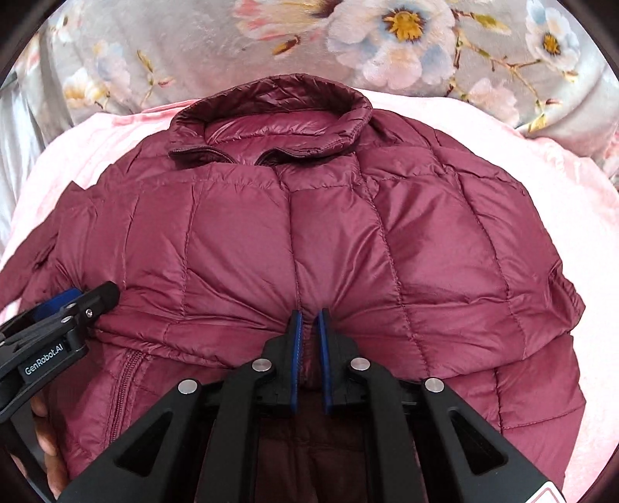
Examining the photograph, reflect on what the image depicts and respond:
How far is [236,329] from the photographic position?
0.107 metres

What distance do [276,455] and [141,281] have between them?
0.403 ft

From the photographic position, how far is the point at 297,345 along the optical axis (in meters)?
0.092

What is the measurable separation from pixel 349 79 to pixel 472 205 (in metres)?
0.336

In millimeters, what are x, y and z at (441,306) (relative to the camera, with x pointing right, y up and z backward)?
(63, -23, -103)

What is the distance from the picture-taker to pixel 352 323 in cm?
10.9

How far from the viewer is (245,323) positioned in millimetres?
111

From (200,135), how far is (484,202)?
295mm

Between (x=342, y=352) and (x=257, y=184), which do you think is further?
(x=257, y=184)

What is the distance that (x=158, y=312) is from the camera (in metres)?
0.111

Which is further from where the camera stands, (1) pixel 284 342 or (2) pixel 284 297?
(2) pixel 284 297

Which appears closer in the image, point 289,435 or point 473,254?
point 289,435

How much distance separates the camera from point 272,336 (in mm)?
106

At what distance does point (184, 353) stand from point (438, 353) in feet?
0.383

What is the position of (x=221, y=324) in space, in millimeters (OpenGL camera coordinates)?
(-44, -31, -108)

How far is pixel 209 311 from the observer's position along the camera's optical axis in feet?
0.366

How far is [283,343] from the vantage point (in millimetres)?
92

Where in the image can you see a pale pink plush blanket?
(571, 185)

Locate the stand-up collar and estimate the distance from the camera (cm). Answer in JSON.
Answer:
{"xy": [271, 116], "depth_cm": 23.8}
